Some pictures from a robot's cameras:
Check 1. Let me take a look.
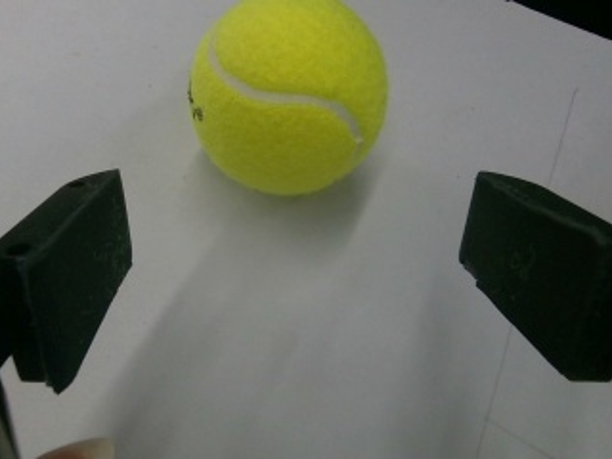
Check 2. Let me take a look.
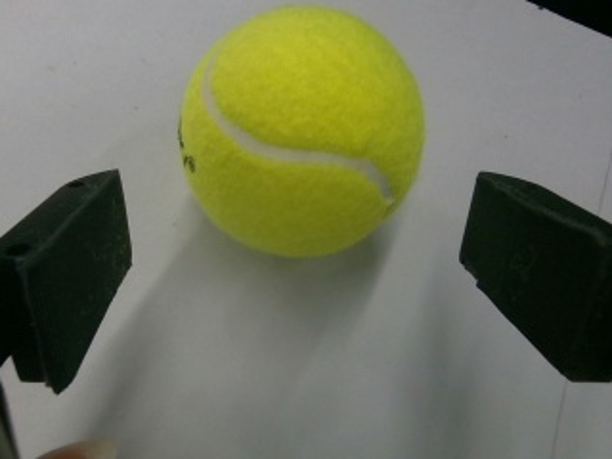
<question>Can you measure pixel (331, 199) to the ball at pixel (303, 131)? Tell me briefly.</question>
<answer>Somewhere around 0.017 m.</answer>
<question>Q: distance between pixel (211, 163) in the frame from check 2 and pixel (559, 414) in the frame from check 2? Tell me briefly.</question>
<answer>Around 0.125 m.</answer>
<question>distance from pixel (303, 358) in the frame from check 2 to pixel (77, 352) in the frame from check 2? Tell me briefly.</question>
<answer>They're about 0.064 m apart.</answer>
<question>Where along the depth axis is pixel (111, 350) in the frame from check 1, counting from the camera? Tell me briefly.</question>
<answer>It's 0.120 m away.</answer>
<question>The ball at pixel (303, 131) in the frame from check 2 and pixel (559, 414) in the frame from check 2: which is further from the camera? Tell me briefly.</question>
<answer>My answer is pixel (559, 414) in the frame from check 2.</answer>
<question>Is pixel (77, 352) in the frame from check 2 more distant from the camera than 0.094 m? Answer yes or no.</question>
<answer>No.</answer>
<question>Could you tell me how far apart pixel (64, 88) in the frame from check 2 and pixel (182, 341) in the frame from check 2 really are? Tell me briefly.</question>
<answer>Just about 0.107 m.</answer>
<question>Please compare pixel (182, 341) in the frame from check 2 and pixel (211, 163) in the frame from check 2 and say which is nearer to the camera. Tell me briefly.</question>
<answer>It looks like pixel (211, 163) in the frame from check 2 is nearer.</answer>
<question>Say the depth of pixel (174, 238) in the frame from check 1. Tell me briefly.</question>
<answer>It's roughly 0.143 m from the lens.</answer>
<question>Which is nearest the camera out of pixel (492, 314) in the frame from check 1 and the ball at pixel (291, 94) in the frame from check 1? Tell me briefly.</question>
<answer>That would be the ball at pixel (291, 94) in the frame from check 1.</answer>
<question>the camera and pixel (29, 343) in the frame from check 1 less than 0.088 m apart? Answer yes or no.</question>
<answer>Yes.</answer>
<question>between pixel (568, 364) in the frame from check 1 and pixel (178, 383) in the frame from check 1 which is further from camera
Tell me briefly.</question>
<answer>Pixel (178, 383) in the frame from check 1 is the more distant one.</answer>
